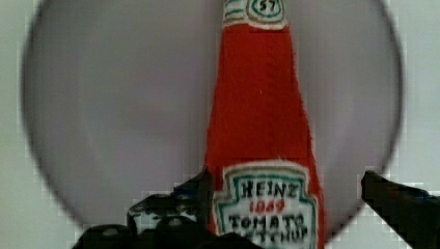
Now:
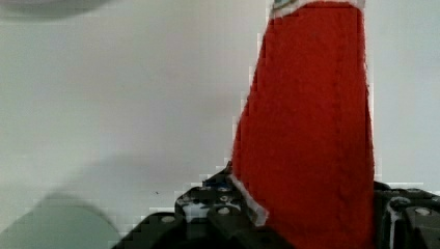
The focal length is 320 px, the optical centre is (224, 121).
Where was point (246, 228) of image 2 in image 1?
on the gripper
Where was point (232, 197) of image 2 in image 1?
on the gripper
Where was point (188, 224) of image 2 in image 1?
on the gripper
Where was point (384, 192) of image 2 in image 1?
on the gripper
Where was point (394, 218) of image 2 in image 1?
on the gripper
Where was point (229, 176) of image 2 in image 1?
on the gripper
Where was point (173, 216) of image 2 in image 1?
on the gripper
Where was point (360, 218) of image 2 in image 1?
on the gripper
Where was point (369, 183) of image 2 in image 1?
on the gripper
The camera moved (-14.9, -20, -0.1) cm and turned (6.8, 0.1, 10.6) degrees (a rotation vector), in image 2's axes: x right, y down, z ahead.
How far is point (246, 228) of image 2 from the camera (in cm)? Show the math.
In image 1: it moves with the camera, so can't triangulate
Depth ≈ 9.3 cm
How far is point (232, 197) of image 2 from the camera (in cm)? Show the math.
In image 1: it moves with the camera, so can't triangulate
Depth ≈ 12.3 cm
